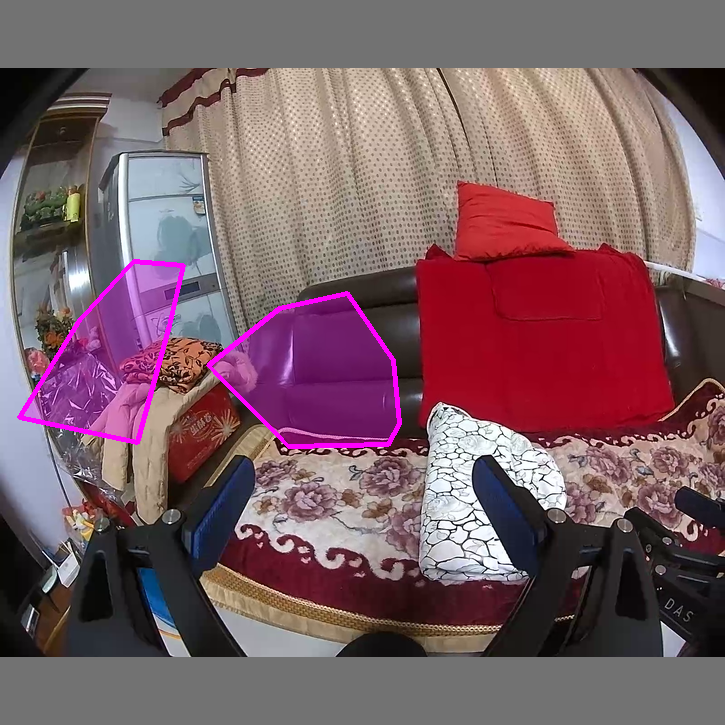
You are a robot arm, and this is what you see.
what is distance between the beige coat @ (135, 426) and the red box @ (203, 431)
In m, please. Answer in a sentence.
The distance separating the beige coat @ (135, 426) and the red box @ (203, 431) is roughly 0.216 m.
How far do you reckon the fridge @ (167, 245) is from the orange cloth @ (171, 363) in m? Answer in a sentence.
The vector from the fridge @ (167, 245) to the orange cloth @ (171, 363) has a length of 0.685 m.
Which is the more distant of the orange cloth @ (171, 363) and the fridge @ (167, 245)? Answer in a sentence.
Between the orange cloth @ (171, 363) and the fridge @ (167, 245), the greater distance from the camera belongs to the fridge.
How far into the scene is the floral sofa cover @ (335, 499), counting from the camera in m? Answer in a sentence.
The floral sofa cover @ (335, 499) lies at roughly 0.595 m from the camera.
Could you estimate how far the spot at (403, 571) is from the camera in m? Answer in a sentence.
Along the camera's viewing axis, the spot at (403, 571) is 0.388 m out.
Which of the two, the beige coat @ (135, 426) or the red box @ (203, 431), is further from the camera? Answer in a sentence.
Looking at the beige coat @ (135, 426) and the red box @ (203, 431), the one further back is the red box.
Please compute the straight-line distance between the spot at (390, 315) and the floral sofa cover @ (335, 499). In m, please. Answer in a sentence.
The straight-line distance between the spot at (390, 315) and the floral sofa cover @ (335, 499) is 0.595 m.
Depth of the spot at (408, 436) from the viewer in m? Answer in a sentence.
In camera coordinates, the spot at (408, 436) has a depth of 0.806 m.
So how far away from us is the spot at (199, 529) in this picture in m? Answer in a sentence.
From the viewpoint of this photo, the spot at (199, 529) is 0.066 m away.
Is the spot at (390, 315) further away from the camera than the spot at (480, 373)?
yes
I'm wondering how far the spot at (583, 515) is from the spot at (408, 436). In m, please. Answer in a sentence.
The spot at (408, 436) and the spot at (583, 515) are 0.539 m apart.
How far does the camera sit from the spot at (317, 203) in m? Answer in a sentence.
The camera is separated from the spot at (317, 203) by 0.995 m.
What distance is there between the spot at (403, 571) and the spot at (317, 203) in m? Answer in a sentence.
From the spot at (403, 571) to the spot at (317, 203) it is 1.254 m.
